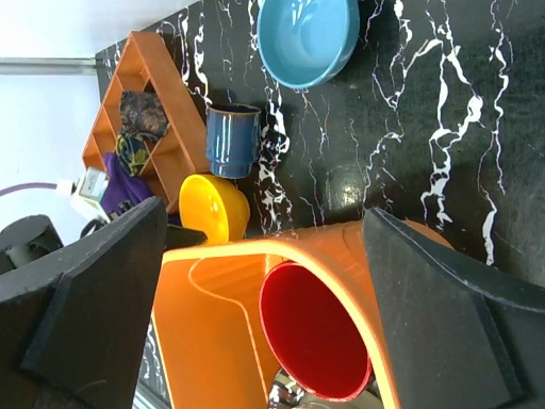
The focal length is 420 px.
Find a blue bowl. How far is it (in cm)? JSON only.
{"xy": [309, 18], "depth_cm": 42.6}
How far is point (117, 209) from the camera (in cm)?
65.1
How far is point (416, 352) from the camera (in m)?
0.096
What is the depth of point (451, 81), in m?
0.341
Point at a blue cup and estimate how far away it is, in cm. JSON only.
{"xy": [231, 123], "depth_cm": 47.1}
